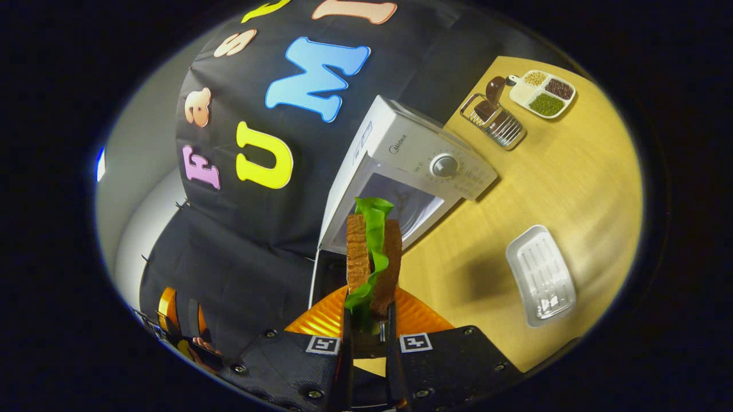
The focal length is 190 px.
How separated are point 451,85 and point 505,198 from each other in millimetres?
417

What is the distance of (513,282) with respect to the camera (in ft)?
0.65

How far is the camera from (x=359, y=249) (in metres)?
0.12

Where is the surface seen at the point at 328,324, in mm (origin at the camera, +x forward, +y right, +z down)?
(80, -21, 70)

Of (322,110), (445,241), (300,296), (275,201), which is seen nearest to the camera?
(445,241)

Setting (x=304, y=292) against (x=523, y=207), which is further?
(x=304, y=292)

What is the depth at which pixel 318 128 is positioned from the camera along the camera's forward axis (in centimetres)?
54.8

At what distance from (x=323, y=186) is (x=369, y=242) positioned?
0.63 m

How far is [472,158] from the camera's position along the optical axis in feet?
0.82

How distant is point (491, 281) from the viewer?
0.24m

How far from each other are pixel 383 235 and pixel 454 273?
30.7cm

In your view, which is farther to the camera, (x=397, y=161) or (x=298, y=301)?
(x=298, y=301)

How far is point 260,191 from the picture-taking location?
755 mm

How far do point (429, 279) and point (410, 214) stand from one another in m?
0.19

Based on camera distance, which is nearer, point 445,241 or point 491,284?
point 491,284

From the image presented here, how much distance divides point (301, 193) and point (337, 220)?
420 mm

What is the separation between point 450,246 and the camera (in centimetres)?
37.2

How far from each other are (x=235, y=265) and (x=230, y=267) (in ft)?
0.23

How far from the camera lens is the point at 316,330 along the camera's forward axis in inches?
2.85

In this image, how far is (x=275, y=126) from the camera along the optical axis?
20.84 inches

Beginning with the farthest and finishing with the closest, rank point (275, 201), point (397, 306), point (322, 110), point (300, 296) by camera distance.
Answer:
point (300, 296), point (275, 201), point (322, 110), point (397, 306)

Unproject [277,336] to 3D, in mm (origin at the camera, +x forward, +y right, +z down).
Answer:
(57, -42, 68)

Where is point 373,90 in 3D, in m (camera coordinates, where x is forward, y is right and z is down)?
(0.446, 0.018, -0.414)
